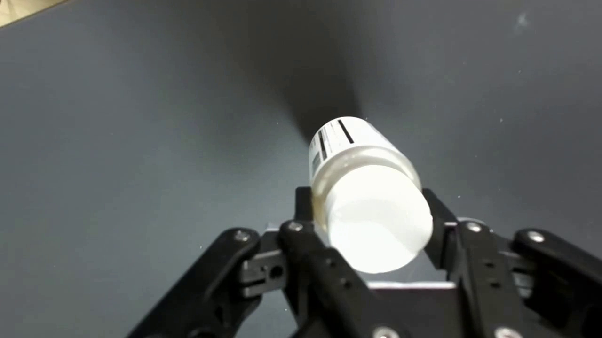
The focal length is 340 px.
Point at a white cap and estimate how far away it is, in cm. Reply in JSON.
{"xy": [379, 218], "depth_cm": 13.8}
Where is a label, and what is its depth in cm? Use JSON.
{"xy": [348, 133], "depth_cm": 19.0}
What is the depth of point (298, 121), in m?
0.27
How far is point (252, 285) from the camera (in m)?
0.12
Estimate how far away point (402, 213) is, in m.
0.14
